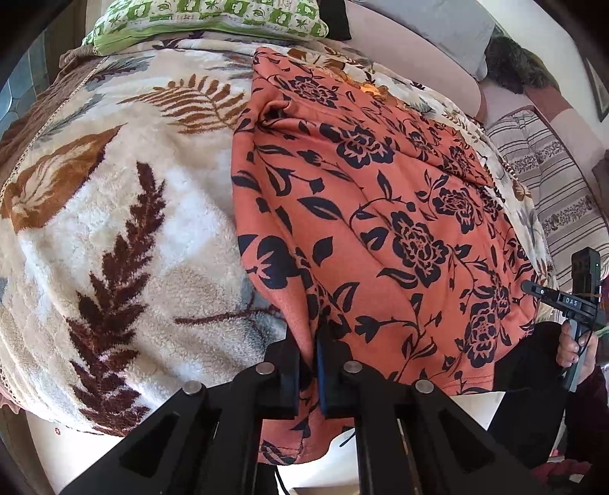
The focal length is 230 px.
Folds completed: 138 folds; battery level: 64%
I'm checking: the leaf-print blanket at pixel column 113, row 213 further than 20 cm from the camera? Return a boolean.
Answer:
false
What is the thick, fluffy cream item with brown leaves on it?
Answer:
A blanket
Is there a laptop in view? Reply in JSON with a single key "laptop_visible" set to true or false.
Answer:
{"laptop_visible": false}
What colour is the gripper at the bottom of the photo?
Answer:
Black
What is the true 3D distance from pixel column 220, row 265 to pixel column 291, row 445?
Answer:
about 11.0 cm
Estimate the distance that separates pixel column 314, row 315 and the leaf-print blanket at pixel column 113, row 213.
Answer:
about 14.7 cm
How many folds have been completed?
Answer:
138 folds
